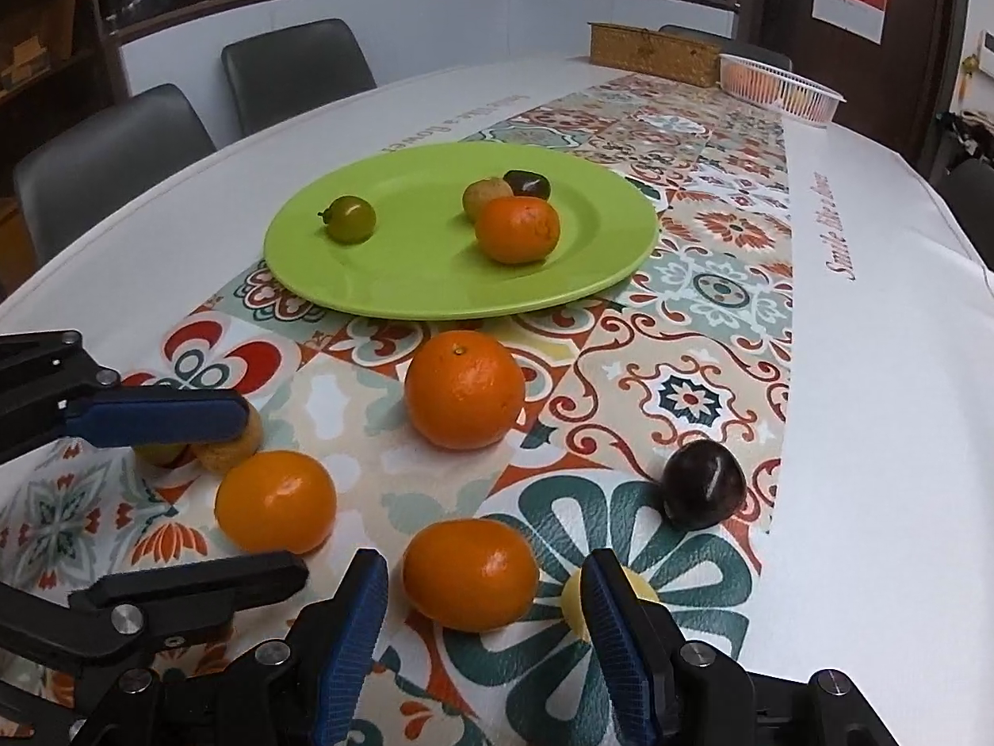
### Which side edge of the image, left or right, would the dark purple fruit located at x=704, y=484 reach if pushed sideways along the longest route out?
left

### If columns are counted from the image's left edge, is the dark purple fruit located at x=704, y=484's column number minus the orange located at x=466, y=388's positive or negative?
positive

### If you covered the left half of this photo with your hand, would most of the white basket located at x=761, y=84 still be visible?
yes

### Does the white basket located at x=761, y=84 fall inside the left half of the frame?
no

